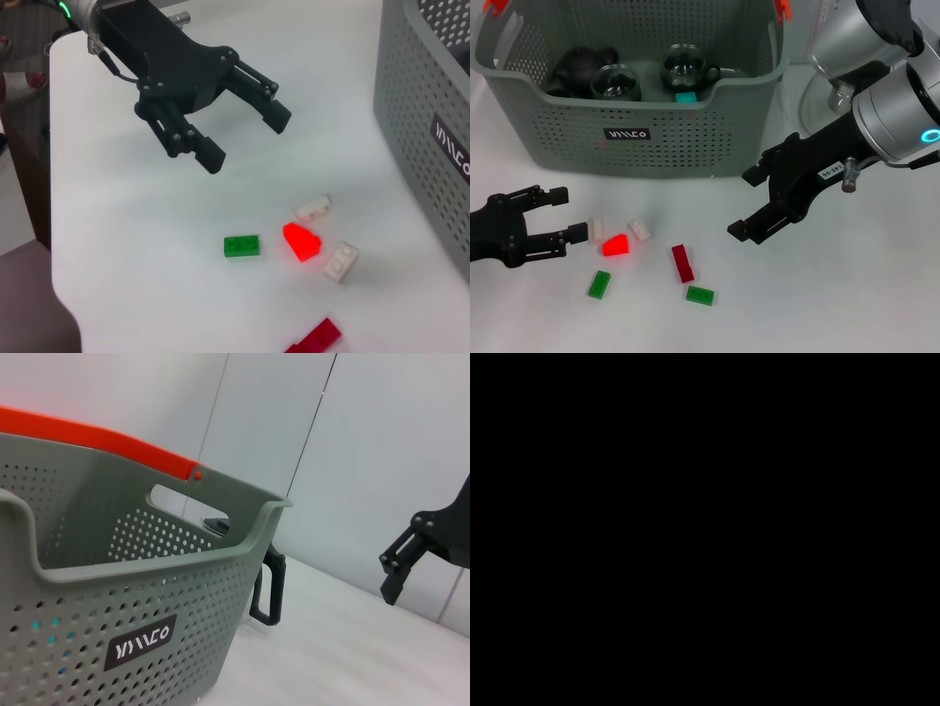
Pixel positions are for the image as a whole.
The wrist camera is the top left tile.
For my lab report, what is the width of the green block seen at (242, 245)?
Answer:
2cm
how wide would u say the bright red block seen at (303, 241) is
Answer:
2cm
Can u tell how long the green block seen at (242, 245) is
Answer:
3cm
